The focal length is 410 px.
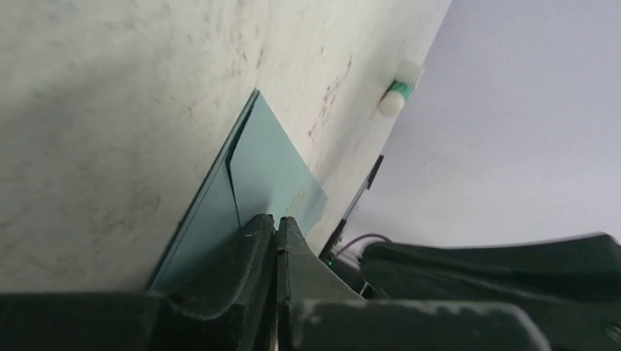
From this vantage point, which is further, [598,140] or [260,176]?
[598,140]

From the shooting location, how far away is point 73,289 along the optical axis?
63 millimetres

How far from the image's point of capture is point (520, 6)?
616 millimetres

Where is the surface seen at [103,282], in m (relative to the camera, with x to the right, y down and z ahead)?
(-0.037, 0.019, 0.071)

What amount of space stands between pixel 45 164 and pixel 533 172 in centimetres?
82.3

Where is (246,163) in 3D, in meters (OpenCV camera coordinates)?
(-0.017, -0.003, 0.111)

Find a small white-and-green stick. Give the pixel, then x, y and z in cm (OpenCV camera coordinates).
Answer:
(397, 97), at (7.3, -6.5, 34.8)

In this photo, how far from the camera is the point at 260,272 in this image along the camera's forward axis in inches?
3.70

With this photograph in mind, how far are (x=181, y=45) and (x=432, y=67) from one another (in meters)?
0.707

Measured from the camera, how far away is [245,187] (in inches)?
4.66

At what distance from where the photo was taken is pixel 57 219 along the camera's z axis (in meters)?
0.052

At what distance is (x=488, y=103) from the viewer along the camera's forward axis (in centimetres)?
70.8

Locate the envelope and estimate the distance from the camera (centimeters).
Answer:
[265, 168], 12.9 centimeters

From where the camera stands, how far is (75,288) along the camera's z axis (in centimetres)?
6.4

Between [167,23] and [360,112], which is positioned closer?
[167,23]

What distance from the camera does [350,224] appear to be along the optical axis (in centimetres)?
98.2

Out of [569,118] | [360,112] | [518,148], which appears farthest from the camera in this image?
[518,148]

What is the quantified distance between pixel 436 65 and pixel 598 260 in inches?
22.00

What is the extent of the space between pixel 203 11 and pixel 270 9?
0.93 inches
